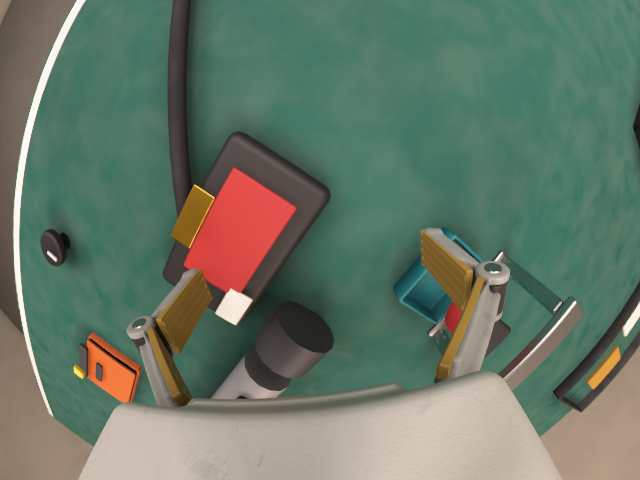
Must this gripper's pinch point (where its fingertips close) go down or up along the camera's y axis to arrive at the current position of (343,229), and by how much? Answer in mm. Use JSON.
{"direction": "up", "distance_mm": 26}

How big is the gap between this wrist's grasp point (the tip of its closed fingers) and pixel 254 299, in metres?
0.080

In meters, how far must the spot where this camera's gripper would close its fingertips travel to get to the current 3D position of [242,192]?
0.072

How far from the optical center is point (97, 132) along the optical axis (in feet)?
0.608

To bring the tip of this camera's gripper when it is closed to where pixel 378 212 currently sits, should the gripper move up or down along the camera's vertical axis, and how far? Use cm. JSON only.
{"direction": "up", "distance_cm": 4.0}

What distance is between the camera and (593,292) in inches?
10.55

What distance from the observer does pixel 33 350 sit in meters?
0.308

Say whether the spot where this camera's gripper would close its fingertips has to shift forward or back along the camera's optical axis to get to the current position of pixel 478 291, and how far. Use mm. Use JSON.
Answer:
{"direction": "back", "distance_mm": 76}

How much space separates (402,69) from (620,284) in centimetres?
53.3

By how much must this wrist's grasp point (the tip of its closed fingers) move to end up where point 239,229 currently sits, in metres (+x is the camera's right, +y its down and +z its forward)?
(-0.054, -0.025, 0.025)

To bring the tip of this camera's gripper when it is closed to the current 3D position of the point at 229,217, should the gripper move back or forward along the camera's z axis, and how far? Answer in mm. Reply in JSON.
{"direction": "forward", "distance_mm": 22}

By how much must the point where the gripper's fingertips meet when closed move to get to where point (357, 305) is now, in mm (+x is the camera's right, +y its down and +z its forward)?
(42, 46, 82)

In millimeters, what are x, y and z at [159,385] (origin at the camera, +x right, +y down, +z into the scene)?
(-62, 56, 82)

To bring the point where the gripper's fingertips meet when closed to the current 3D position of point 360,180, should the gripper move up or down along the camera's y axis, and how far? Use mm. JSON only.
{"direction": "up", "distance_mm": 64}

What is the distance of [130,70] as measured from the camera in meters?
0.168

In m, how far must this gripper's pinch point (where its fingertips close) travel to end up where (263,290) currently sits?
0.071

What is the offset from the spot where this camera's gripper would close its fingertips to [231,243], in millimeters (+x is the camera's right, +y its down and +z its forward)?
(-62, -14, 29)

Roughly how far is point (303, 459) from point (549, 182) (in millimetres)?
315

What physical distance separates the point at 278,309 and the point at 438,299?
0.156m

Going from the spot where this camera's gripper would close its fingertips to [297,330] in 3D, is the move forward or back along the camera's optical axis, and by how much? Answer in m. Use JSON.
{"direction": "forward", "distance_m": 0.043}
